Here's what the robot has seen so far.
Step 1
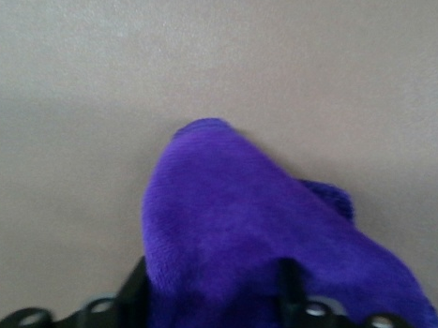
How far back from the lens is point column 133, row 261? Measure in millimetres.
About 168 mm.
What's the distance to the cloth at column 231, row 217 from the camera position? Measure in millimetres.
About 137 mm.
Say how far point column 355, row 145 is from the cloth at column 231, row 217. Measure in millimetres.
About 61 mm.
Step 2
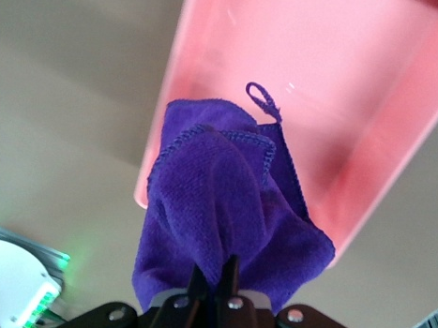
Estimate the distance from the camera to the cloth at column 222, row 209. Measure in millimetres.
About 155 mm.
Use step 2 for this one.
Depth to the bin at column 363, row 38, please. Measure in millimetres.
About 374 mm.
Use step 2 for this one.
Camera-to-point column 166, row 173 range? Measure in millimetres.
About 151 mm.
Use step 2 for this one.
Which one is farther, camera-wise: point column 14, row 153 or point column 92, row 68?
Point column 14, row 153.
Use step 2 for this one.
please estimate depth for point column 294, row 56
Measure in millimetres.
About 394 mm.
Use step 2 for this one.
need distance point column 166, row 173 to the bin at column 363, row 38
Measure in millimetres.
About 316 mm.
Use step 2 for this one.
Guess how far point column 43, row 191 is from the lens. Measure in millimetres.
About 570 mm.
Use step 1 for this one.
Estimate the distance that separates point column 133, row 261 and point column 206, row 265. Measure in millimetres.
About 49 mm.
